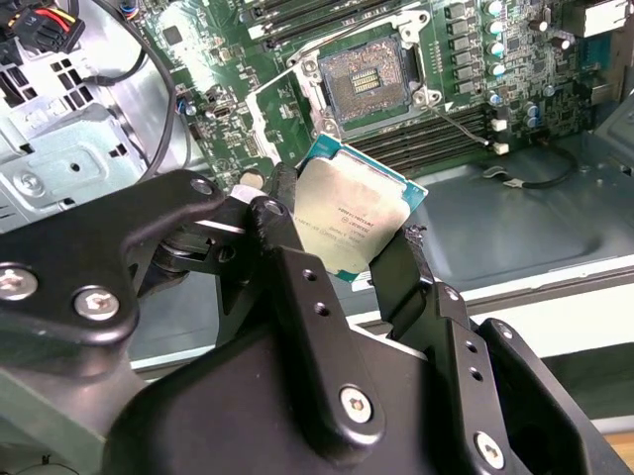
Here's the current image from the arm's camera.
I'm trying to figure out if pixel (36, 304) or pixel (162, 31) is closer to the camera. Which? Pixel (36, 304)
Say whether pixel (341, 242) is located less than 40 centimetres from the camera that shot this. Yep
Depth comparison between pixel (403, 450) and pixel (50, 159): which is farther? Pixel (50, 159)
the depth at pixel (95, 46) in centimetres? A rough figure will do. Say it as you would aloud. Twenty-nine centimetres
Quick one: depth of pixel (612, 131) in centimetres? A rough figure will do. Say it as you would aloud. Twenty-five centimetres
